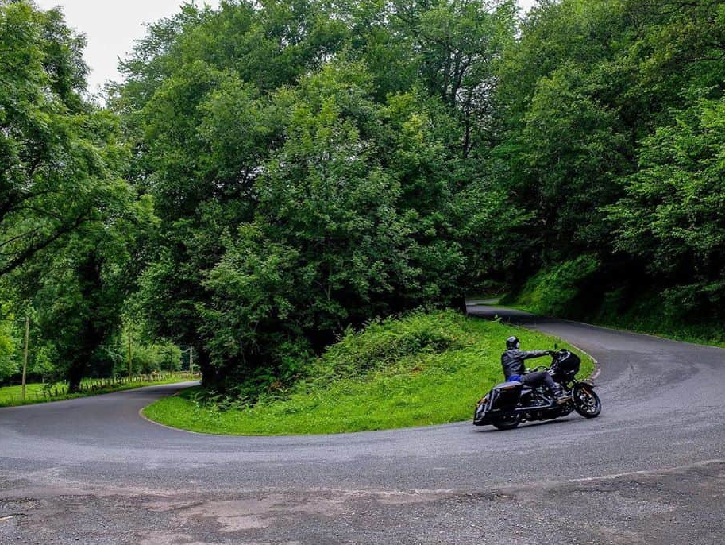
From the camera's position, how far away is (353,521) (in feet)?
17.6

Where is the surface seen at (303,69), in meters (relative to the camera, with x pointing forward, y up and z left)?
(27.34, 9.94, 2.86)

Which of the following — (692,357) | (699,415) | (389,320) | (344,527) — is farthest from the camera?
(389,320)

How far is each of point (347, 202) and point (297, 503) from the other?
14.9 m

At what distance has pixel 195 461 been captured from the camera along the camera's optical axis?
354 inches

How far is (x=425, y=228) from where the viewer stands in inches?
891

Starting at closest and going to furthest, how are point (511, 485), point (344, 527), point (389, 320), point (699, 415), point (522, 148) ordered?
point (344, 527) → point (511, 485) → point (699, 415) → point (389, 320) → point (522, 148)

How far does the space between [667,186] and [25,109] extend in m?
22.1

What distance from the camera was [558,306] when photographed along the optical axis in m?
34.6

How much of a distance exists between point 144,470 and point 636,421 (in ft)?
26.4

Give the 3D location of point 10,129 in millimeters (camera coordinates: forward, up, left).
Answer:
(17286, 4340, 10705)

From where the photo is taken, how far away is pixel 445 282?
75.7ft

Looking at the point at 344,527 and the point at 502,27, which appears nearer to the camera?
the point at 344,527

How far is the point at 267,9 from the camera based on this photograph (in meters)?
27.9

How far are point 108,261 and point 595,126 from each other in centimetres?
2423

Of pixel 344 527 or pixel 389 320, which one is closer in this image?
pixel 344 527

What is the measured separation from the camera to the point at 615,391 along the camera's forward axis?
1245cm

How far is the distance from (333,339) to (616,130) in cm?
1637

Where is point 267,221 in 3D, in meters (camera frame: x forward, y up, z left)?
(21.57, 1.98, 3.67)

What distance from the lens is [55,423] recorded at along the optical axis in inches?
627

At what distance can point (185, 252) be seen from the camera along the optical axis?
2377 cm

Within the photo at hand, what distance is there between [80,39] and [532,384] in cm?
2145

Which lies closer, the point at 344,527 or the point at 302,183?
the point at 344,527
